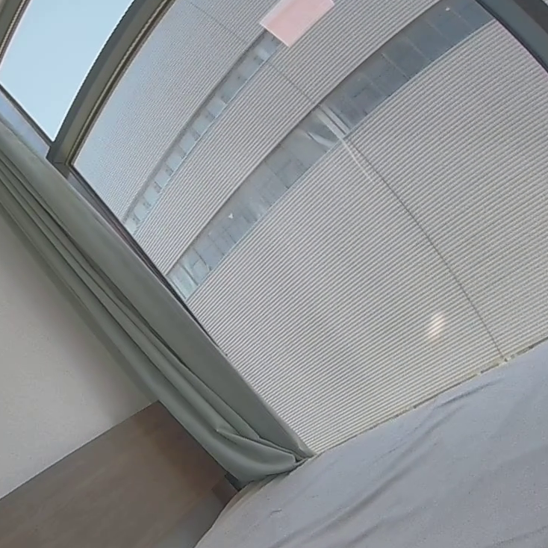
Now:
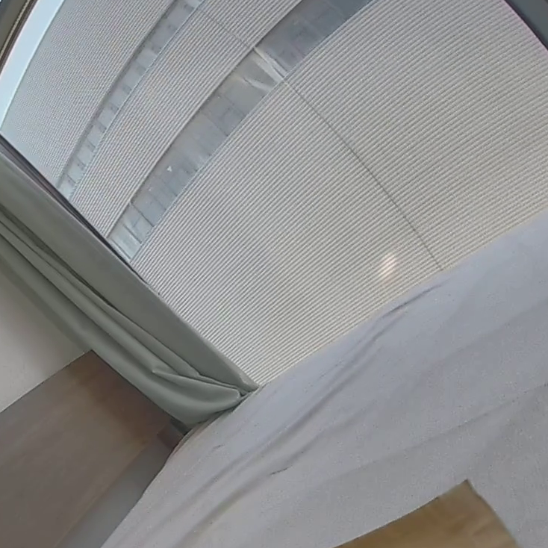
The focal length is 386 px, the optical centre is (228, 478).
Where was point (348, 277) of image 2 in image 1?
[407, 360]
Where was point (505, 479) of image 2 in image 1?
out of view
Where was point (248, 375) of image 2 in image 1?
[303, 441]
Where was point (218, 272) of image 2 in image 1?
[285, 343]
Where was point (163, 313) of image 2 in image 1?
[231, 376]
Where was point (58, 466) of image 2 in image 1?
[120, 509]
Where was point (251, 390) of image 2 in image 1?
[306, 457]
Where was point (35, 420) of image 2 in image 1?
[102, 463]
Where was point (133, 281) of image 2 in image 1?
[206, 344]
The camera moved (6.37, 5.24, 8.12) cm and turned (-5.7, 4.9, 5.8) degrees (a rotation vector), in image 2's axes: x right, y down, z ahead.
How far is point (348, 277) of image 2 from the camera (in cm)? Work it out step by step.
Same point in image 1: (407, 360)
Lens distortion: too large to triangulate
Depth ≈ 95.7 cm
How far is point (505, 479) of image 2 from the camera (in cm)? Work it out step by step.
Same point in image 1: out of view, so can't triangulate
Depth ≈ 23.8 cm
